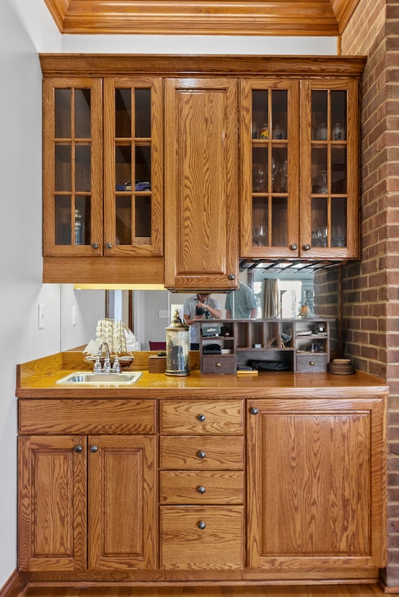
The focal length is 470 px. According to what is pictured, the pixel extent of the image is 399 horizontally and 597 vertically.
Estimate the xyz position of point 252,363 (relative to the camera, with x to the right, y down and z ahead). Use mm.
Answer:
(285, 349, 2491)

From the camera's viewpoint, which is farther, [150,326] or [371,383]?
[150,326]

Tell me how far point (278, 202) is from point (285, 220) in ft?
0.32

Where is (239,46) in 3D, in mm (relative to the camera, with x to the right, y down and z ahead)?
(230, -1442, 2707)

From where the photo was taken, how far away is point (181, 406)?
6.58ft

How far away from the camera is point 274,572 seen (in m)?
2.01

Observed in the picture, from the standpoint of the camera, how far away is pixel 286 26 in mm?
2683

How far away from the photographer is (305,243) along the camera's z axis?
92.1 inches

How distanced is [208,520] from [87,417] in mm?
687

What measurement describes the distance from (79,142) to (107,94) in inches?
11.0

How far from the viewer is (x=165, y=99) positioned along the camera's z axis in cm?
234

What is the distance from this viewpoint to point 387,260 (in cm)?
204

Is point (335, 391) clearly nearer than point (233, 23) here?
Yes

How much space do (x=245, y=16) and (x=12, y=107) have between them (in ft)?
4.83

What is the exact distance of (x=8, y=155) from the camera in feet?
6.33

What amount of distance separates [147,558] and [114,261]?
1.38 meters

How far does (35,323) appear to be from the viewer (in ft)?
7.26

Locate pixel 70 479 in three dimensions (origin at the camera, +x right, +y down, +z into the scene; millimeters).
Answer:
(-556, 780, 1988)

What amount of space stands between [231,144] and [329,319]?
104 centimetres

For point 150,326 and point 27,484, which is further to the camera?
point 150,326

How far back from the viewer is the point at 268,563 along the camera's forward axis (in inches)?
77.9
